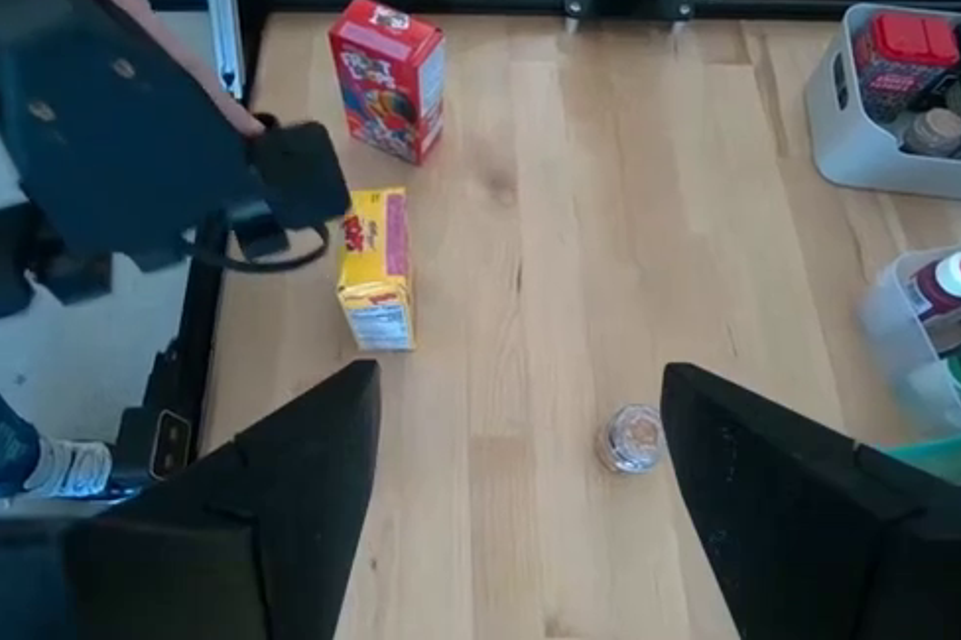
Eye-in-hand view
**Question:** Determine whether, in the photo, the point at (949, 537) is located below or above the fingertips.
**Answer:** In the photo, the point at (949, 537) is below the fingertips.

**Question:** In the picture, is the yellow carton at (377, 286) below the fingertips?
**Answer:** No.

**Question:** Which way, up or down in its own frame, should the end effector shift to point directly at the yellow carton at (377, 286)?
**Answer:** Shift down.

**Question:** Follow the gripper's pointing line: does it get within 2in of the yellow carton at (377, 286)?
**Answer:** No.

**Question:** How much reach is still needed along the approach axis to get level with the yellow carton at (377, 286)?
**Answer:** 10.1in in the pointing direction.

